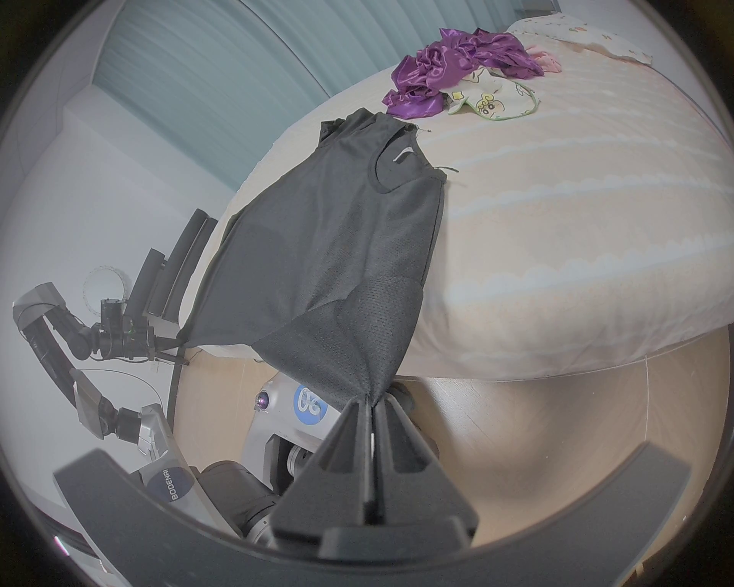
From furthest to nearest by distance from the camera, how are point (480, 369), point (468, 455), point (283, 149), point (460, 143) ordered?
point (283, 149)
point (468, 455)
point (460, 143)
point (480, 369)

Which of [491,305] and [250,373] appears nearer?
[491,305]

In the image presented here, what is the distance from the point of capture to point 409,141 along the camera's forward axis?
236mm

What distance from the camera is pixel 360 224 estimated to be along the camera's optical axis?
0.206 meters

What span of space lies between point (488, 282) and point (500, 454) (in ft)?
1.593

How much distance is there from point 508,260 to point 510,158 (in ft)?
0.421

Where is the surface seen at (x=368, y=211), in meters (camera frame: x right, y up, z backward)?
(0.002, 0.089, -0.207)

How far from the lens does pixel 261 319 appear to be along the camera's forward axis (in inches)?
9.56

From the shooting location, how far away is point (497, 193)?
0.146 m

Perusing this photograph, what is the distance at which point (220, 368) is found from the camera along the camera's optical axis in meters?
1.119

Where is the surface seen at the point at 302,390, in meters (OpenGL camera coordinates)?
(-0.133, -0.202, -0.377)

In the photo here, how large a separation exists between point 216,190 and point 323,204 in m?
2.576

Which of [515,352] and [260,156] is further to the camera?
[260,156]

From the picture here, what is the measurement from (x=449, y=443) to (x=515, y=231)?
1.674 feet

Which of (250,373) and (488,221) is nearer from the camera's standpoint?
(488,221)

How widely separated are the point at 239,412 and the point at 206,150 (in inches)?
95.76

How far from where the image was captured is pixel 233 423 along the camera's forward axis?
33.46 inches

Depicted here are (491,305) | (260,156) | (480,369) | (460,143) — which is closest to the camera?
(491,305)

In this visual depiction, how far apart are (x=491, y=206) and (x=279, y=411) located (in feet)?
1.685

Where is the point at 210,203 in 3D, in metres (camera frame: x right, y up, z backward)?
(-1.800, 1.041, -1.795)

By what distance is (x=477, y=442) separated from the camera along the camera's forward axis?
0.368 m

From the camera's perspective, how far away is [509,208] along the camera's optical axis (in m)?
0.136

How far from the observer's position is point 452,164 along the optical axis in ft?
0.617
